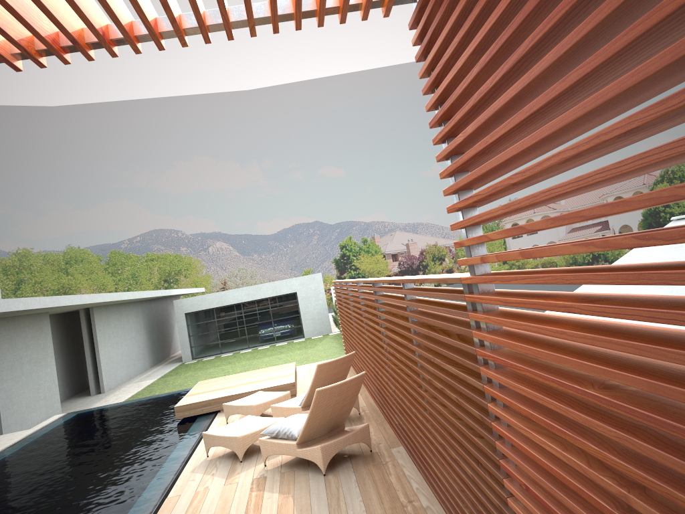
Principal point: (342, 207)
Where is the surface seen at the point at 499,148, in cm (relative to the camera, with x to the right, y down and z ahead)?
(61, -23, 230)

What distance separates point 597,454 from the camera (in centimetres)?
173

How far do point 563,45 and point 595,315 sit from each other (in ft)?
2.36

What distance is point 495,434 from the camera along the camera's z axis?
2851mm

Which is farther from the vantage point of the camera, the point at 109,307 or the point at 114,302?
the point at 109,307

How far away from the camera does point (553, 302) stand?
1.84m

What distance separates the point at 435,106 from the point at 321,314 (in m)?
24.9

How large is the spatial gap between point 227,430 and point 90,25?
5.79m

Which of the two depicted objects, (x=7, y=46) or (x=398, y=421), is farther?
(x=398, y=421)

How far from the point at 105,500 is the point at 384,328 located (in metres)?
3.45

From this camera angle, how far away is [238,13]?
2.80 m

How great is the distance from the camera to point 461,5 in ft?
7.14

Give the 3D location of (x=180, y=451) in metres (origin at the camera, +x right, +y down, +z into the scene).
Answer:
(-2.10, 3.18, 7.70)

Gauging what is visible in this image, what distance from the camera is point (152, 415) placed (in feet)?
35.0

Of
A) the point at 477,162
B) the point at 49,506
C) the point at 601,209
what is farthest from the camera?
the point at 49,506

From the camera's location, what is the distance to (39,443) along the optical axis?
1011 centimetres

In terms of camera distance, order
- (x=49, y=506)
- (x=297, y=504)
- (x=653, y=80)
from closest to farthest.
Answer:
(x=653, y=80) → (x=297, y=504) → (x=49, y=506)

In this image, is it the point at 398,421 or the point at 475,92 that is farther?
the point at 398,421

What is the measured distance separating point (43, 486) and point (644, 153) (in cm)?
819

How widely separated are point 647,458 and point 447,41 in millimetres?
1688

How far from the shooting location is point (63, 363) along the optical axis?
68.8 ft

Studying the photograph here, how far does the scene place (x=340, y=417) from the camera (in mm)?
6193

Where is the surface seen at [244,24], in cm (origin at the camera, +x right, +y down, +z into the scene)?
(-47, -88, 283)
